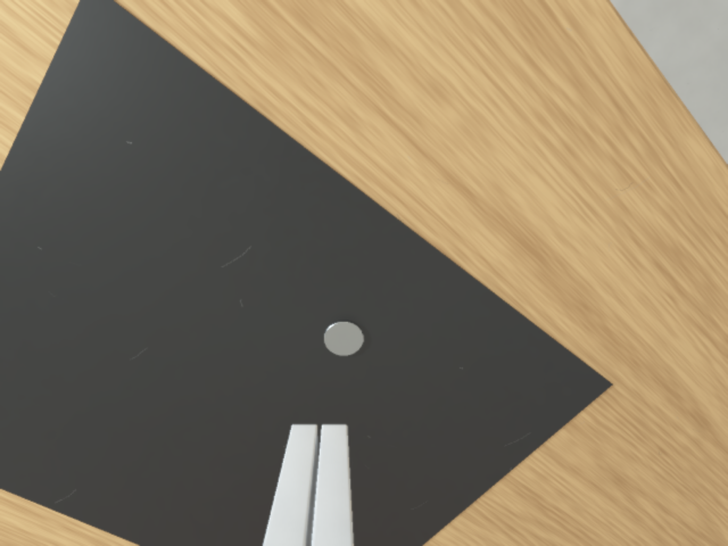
What is the direct line distance between the point at column 472, row 501 and the coin at pixel column 344, row 338? (in millimetres) Number only.
Answer:
132
Say how far the point at column 360, row 280 is from the point at column 338, row 346. (in millimetres) Number only.
Answer:
34
Does the point at column 472, row 501 appear closer to the camera than the point at column 338, row 346 in this picture? (yes/no)
Answer:
no
Quick check: how far is the point at column 433, row 265 from the point at column 236, row 425? (in millimetres) Number only.
Answer:
128
What's the camera depth reading for the coin at pixel column 344, row 338? (in millimetres) Number only.
Answer:
197
How far is the point at column 236, row 425 from me, looking through this camera? (in millimetres) Number only.
Answer:
217
Range to the point at column 51, row 416? (in millimetres) Number only.
Answer:
210
please estimate depth for the point at column 433, row 265
(in millimetres) Number only.
Answer:
187
